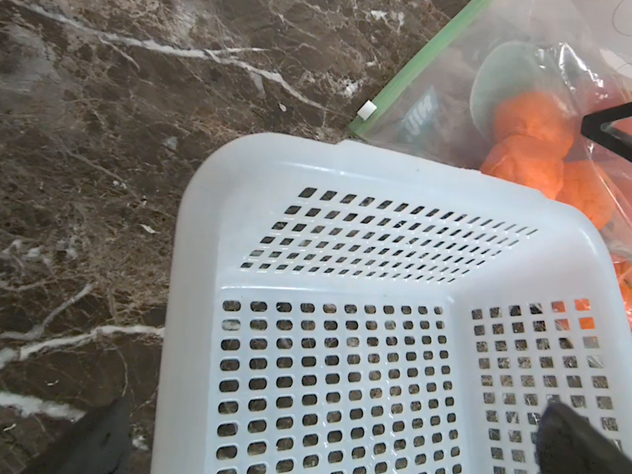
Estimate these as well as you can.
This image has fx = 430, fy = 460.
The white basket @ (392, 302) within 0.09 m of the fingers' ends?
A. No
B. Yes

A

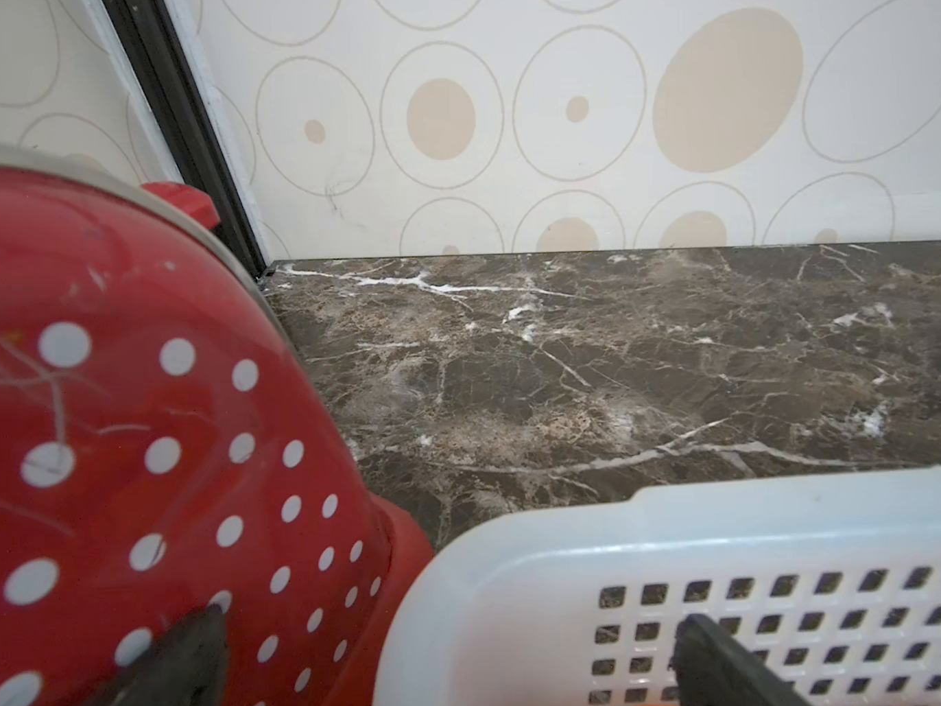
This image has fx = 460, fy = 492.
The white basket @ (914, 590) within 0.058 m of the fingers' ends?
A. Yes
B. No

B

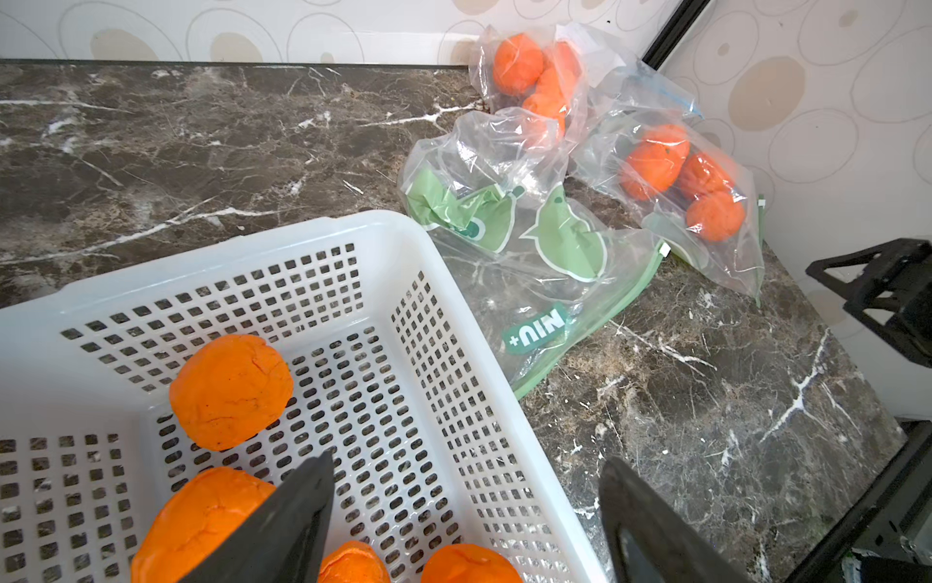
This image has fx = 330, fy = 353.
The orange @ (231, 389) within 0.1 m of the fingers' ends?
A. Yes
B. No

B

